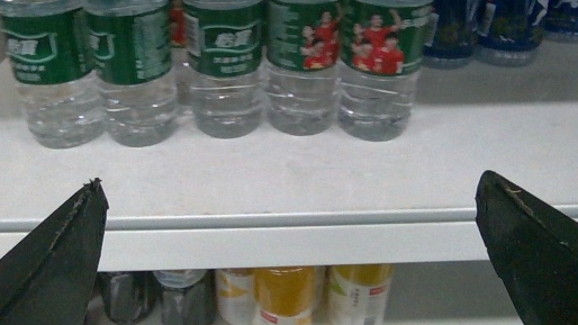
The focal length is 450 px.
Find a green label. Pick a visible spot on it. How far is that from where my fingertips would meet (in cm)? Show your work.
Where the fingertips would meet: at (285, 202), depth ≈ 10.0 cm
Green label: at (48, 52), depth ≈ 33.1 cm
Ahead = object depth - fingertip depth = 33.1 - 10.0 = 23.1 cm
Right of the fingertips ≈ -15.3 cm
Down from the fingertips ≈ -5.8 cm
Distance = sqrt(ahead^2 + right^2 + down^2) = sqrt(23.1^2 + (-15.3)^2 + (-5.8)^2) = 28.3 cm
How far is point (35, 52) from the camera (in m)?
0.329
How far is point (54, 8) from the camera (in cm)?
32.0
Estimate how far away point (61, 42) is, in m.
0.332
